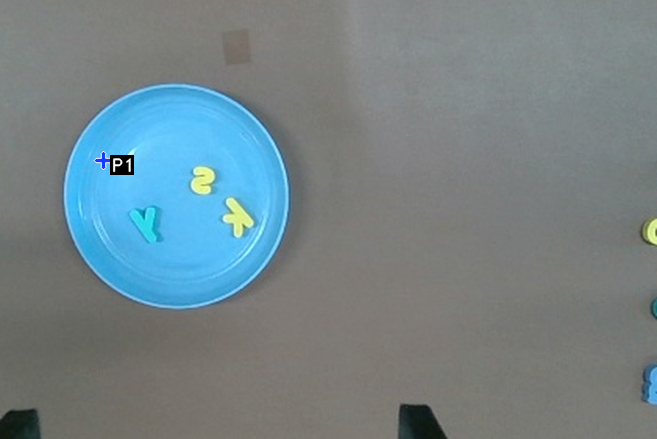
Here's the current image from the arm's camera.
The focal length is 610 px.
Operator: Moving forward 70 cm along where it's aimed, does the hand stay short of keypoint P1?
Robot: no
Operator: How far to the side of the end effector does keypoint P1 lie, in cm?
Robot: left by 13.1 cm
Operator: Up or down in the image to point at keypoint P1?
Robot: up
